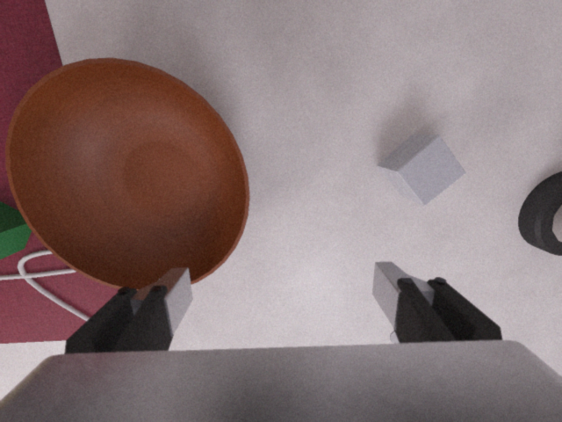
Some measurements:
- camera distance the bowl at (x=126, y=173) minus the cube at (x=421, y=168): 3.4 centimeters.
- the point at (x=273, y=56) vs the point at (x=356, y=325) closest: The point at (x=273, y=56).
- the point at (x=13, y=129)-to-point at (x=372, y=201) depth gap: 8.1 centimeters.
- closer one (the point at (x=210, y=282), the point at (x=226, y=152)): The point at (x=226, y=152).
